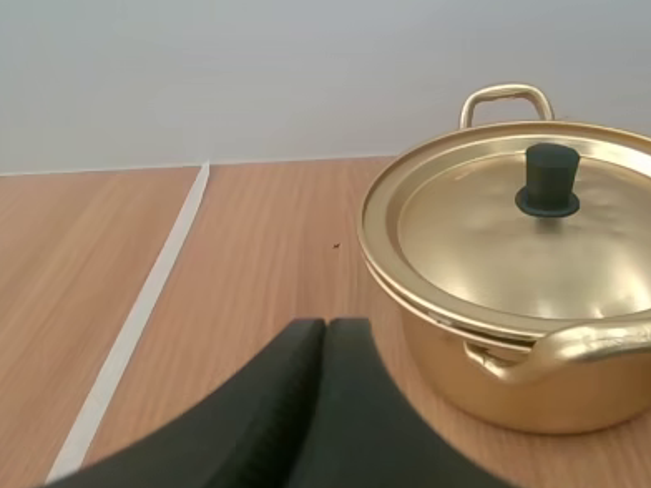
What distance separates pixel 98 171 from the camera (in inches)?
21.08

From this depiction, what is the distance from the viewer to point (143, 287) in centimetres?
39.7

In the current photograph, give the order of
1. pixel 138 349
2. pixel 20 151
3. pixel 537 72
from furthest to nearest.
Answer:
pixel 20 151
pixel 537 72
pixel 138 349

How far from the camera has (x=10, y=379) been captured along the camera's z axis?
1.139 feet

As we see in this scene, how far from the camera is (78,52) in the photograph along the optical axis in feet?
1.57

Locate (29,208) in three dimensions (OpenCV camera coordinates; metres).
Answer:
(-0.213, -0.027, 0.497)

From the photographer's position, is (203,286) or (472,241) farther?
(203,286)

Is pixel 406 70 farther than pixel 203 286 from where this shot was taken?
Yes

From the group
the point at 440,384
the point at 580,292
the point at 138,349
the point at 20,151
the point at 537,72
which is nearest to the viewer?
the point at 580,292

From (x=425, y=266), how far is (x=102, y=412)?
0.17 meters

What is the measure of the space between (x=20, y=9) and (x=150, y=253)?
0.20 meters

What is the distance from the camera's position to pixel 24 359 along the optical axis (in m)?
0.36

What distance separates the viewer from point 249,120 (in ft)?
1.63

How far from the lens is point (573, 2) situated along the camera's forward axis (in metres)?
0.42

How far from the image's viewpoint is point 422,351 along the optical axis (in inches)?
11.05

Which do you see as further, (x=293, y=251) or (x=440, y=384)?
(x=293, y=251)

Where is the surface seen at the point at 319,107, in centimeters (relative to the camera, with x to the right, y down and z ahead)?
(-0.4, -10.3, 48.3)

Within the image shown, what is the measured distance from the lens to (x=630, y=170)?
31.0cm

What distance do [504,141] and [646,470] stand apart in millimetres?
173

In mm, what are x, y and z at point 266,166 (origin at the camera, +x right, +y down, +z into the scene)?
(-44, -60, 509)

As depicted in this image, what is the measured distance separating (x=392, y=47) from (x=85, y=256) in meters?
0.25

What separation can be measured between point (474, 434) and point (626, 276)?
9.5 centimetres

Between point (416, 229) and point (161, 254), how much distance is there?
19.9cm
